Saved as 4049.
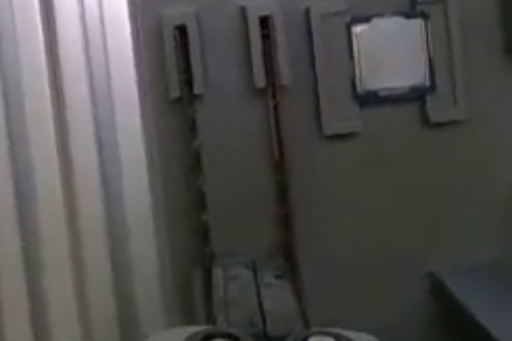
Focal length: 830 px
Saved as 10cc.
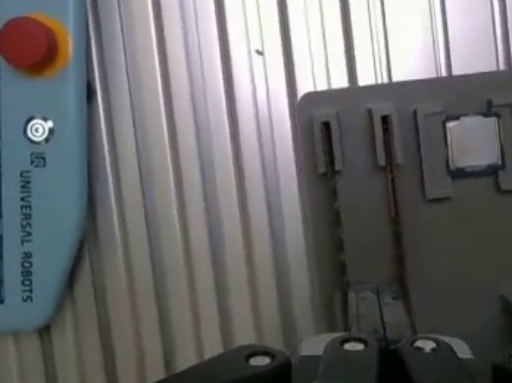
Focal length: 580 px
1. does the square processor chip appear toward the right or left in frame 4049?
Right
